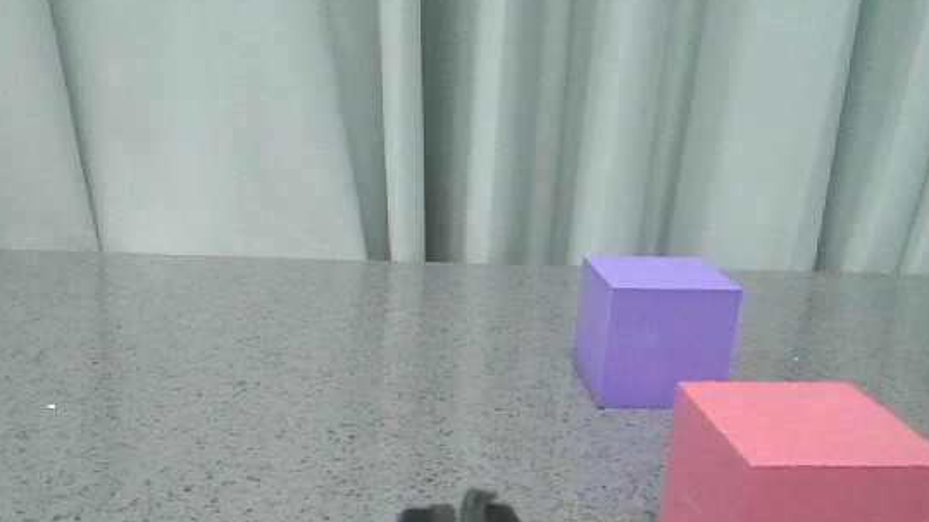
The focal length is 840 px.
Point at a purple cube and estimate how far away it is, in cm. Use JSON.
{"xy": [657, 316], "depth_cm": 38.7}
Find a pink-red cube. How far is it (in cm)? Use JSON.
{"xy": [807, 505], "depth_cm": 23.2}
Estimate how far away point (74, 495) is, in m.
0.31
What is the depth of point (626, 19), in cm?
60.6
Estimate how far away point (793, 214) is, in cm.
65.5
